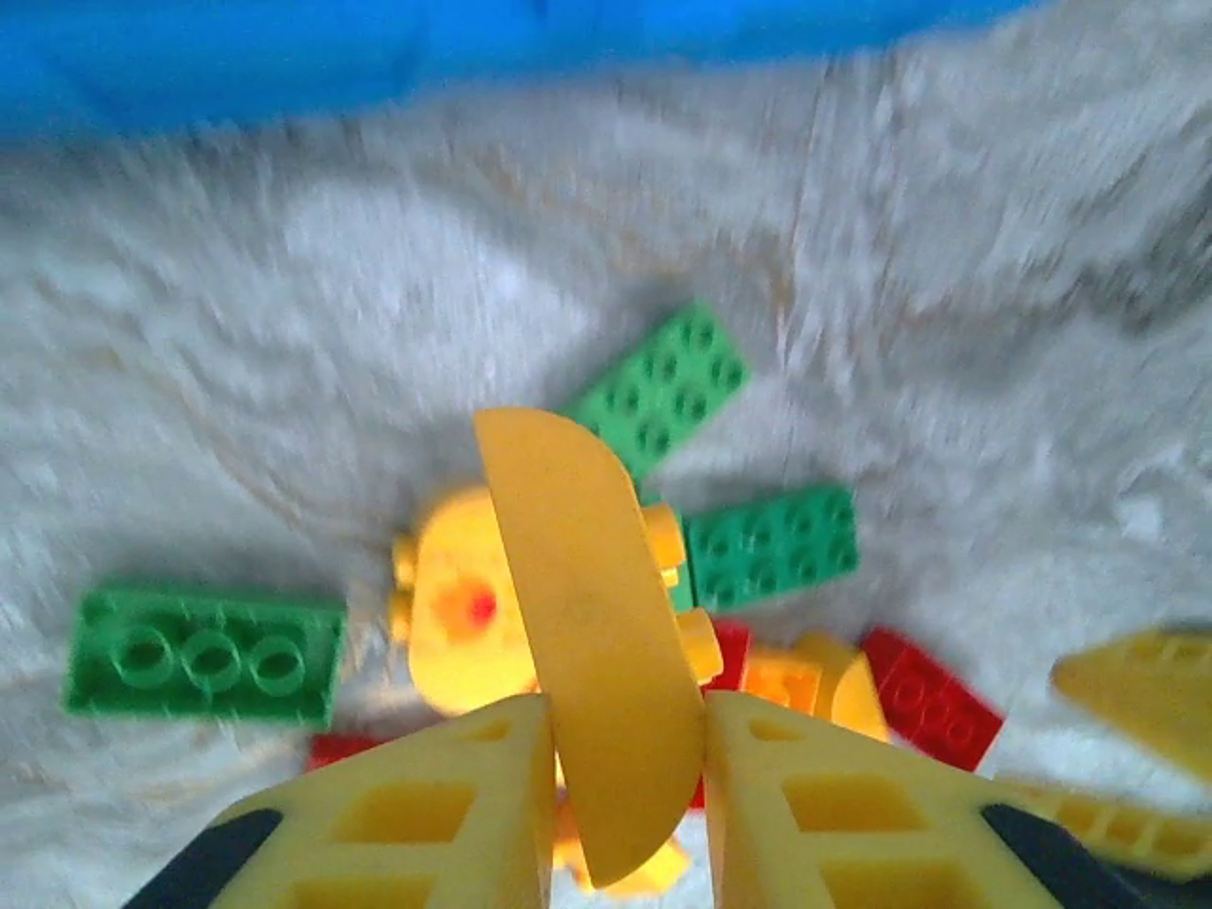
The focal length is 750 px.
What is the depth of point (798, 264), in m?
0.265
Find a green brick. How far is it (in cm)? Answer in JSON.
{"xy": [161, 648], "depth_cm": 19.1}
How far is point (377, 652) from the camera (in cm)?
22.9
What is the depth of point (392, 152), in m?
0.215
